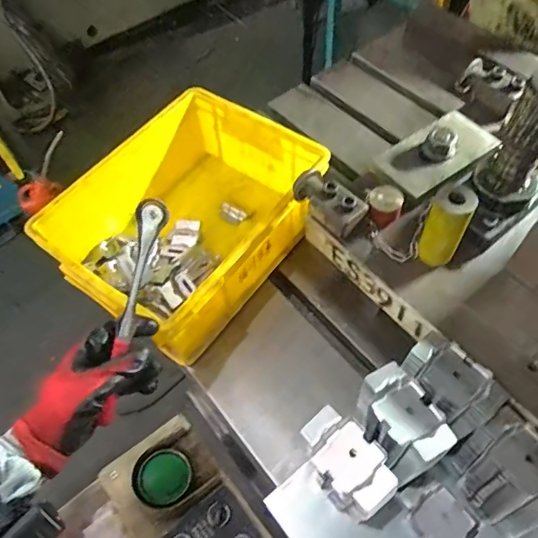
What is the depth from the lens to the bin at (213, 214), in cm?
68.0
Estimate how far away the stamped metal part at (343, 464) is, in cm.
43.3
